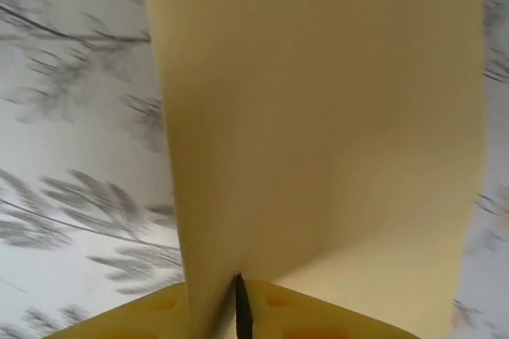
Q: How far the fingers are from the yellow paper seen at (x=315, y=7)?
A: 2.7 inches.
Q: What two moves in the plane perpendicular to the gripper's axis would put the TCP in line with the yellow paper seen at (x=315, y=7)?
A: Right by 0.8 inches; up by 2.3 inches.
